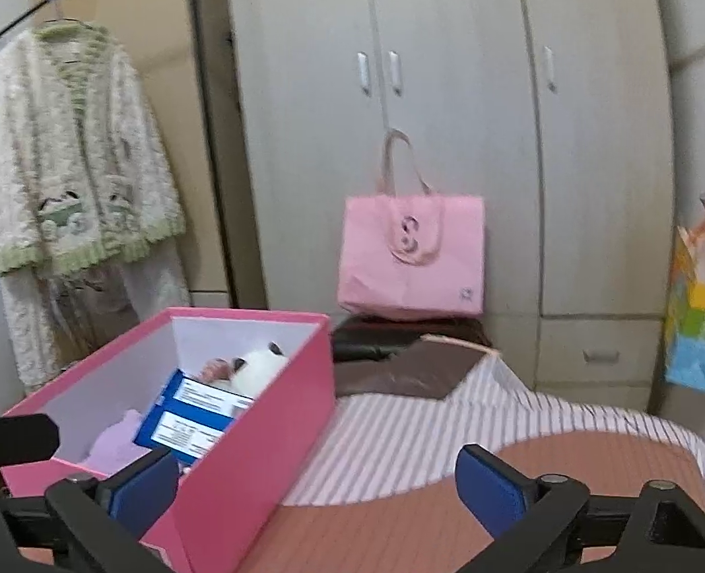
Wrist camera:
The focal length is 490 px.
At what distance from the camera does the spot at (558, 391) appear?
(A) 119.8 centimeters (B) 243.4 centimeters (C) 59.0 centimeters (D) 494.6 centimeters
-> A
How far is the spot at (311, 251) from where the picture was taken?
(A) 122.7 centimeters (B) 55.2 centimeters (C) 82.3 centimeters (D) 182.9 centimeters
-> A
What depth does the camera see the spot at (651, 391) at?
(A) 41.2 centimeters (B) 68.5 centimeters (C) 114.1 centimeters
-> C
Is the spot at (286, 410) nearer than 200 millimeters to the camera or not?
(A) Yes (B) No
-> B
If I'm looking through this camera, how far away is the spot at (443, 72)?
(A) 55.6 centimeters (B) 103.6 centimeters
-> B
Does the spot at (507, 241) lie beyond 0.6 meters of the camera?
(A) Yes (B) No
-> A
